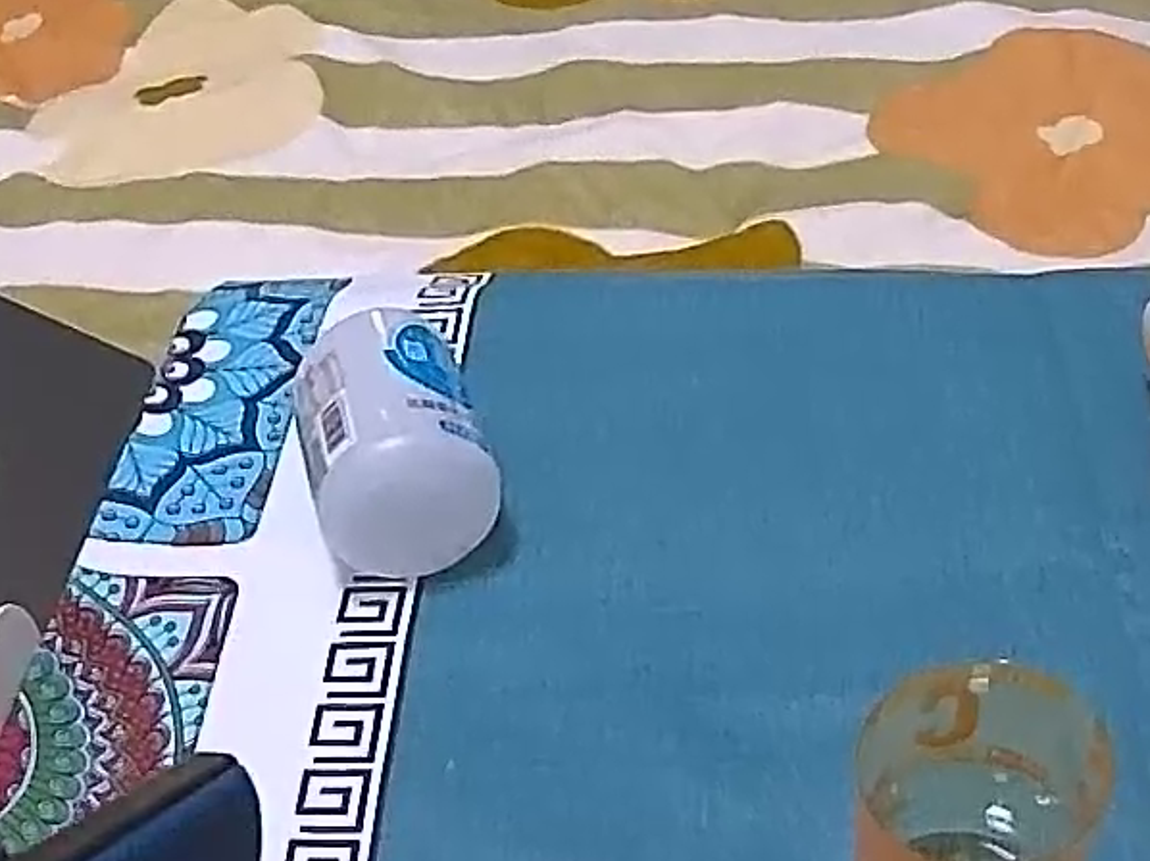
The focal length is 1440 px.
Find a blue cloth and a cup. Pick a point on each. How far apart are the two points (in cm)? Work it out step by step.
Blue cloth: pixel (747, 529), depth ≈ 48.8 cm
Cup: pixel (977, 840), depth ≈ 31.4 cm
Difference in the image plane ≈ 7.8 cm
Depth difference = 48.8 − 31.4 = 17.4 cm
Straight-line distance = √(difference in the image plane² + depth difference²) = √(7.8² + 17.4²) = 19.1 cm
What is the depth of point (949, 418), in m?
0.52
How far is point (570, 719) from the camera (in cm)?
43.1
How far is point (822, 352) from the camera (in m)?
0.56
